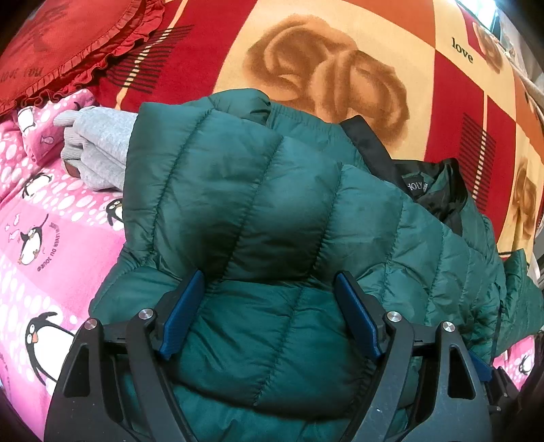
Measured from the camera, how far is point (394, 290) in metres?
0.102

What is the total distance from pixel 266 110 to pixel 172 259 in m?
0.133

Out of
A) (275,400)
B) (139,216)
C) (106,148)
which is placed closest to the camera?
(275,400)

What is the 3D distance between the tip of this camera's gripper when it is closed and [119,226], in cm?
12.6

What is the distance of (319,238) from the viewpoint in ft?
0.371

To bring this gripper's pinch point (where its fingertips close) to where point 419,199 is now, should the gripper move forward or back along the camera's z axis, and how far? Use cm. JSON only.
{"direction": "forward", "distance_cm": 3.7}

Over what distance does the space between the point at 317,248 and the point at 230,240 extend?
4.7cm

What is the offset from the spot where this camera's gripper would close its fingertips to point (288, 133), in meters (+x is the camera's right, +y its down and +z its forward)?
(0.015, -0.107, 0.028)

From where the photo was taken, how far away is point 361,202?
118 millimetres

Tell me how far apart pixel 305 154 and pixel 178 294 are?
10.6 cm

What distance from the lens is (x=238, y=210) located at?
0.361ft

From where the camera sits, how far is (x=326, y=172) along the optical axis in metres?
0.122

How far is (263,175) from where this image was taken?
0.116m

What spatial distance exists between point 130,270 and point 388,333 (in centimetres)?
13.4

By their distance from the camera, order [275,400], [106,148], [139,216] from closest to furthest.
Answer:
[275,400] < [139,216] < [106,148]

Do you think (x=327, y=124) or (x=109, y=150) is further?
(x=327, y=124)

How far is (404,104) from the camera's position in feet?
0.616

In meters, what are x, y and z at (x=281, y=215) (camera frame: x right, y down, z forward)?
(0.006, -0.004, 0.110)

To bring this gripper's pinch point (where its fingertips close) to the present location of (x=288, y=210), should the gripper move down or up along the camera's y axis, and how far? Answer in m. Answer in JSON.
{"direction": "up", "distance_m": 0.041}

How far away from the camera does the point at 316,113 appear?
20.2cm

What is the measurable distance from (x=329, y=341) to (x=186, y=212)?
0.099m

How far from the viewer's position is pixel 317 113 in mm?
201

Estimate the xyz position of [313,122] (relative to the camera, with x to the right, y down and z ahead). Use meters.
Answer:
(0.040, -0.092, 0.175)

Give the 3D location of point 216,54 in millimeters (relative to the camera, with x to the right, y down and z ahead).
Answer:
(-63, -201, 185)

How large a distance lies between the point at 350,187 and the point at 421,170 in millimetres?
151

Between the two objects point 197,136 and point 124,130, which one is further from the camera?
point 124,130

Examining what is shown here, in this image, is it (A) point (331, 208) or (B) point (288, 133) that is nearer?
(A) point (331, 208)
